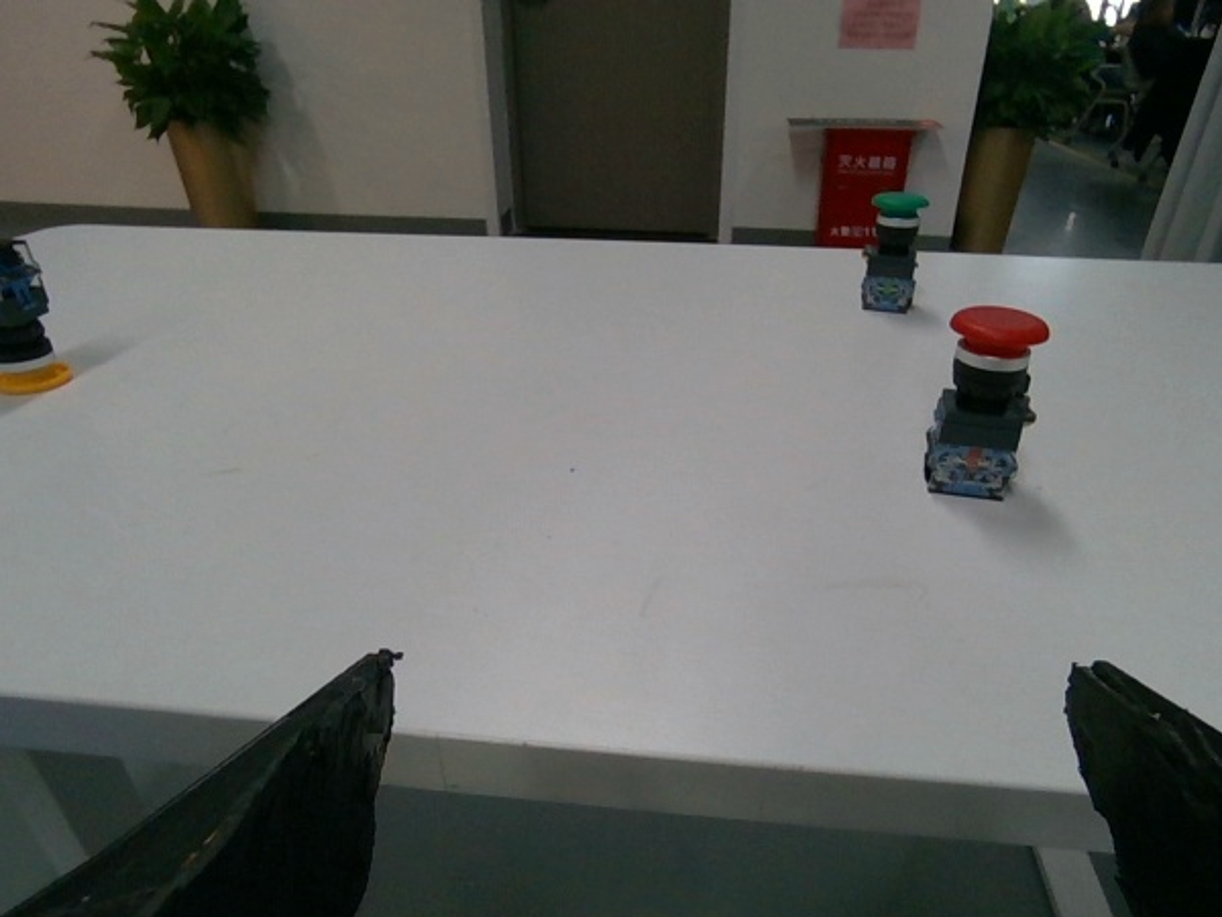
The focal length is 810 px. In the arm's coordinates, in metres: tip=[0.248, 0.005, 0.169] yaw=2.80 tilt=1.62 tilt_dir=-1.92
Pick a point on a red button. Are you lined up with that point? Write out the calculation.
Red button: pixel (982, 404)
Going straight down, the gripper lands: below the picture
Gap right in the picture ≈ 0.124 m
Gap up in the picture ≈ 0.228 m
Picture right, in the arm's axes = (cos(yaw), sin(yaw)) = (cos(2.80), sin(2.80)) = (-0.942, 0.335)
Picture up, in the arm's axes = (-sin(yaw), cos(yaw)) = (-0.335, -0.942)
Move = gap right × picture right + gap up × picture up = 0.124 × (-0.942, 0.335) + 0.228 × (-0.335, -0.942) = (-0.193, -0.173) m
Goal = tip + move = (0.248, 0.005) + (-0.193, -0.173) = (0.055, -0.168) m
Distance to move = √((-0.193)² + (-0.173)²) = 0.259 m
Lined up (within 0.02 m)? 0.259 ≥ 0.02, so no
